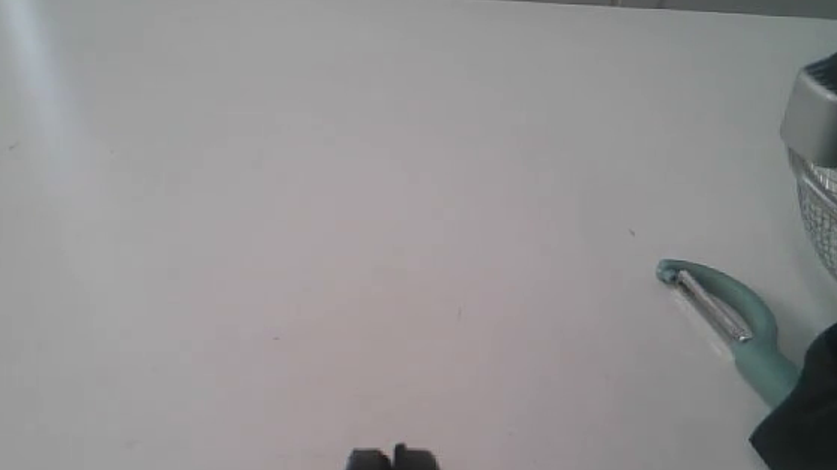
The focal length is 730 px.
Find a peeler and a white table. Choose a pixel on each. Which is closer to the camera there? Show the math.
Peeler: pixel (768, 371), depth ≈ 31.5 cm
White table: pixel (205, 205), depth ≈ 40.6 cm
Compare the depths: 31.5 < 40.6
Answer: peeler
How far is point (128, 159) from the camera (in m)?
0.439
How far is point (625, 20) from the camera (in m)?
0.662
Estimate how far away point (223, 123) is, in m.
0.479
